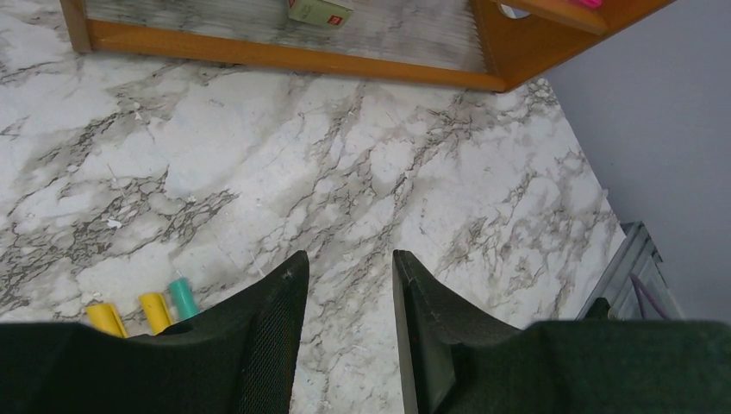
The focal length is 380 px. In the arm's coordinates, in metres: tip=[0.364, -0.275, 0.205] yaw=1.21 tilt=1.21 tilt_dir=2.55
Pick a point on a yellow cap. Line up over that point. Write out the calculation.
Yellow cap: pixel (103, 314)
Where the gripper would land: (236, 287)
Offset right in the picture ≈ -0.087 m
Offset up in the picture ≈ -0.022 m
Picture right, in the arm's axes = (cos(yaw), sin(yaw)) = (cos(1.21), sin(1.21)) = (0.353, 0.936)
Picture up, in the arm's axes = (-sin(yaw), cos(yaw)) = (-0.936, 0.353)
Move = offset right × picture right + offset up × picture up = -0.087 × (0.353, 0.936) + (-0.022) × (-0.936, 0.353) = (-0.010, -0.089) m
Target = tip + move = (0.364, -0.275) + (-0.010, -0.089) = (0.354, -0.364) m
Length of the move = √((-0.010)² + (-0.089)²) = 0.090 m
Lined up to begin with (within 0.02 m)? 0.090 ≥ 0.02, so no
